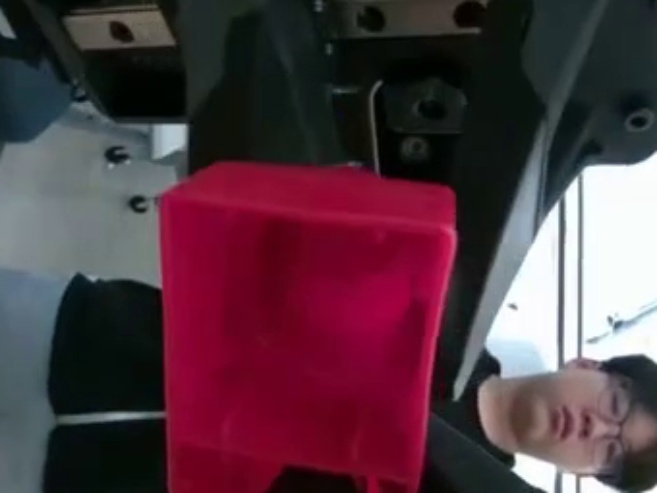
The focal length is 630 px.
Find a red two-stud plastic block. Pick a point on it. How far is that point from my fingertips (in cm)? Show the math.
Where the fingertips would meet: pixel (380, 429), depth ≈ 11.0 cm
Red two-stud plastic block: pixel (306, 248), depth ≈ 7.0 cm
Ahead = object depth - fingertip depth = 7.0 - 11.0 = -4.0 cm
Right of the fingertips ≈ -1.2 cm
Down from the fingertips ≈ -2.7 cm
Straight-line distance = √(ahead² + right² + down²) = √((-4.0)² + (-1.2)² + (-2.7)²) = 5.0 cm
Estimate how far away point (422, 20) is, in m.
0.129
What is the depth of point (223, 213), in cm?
6.9
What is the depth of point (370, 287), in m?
0.070
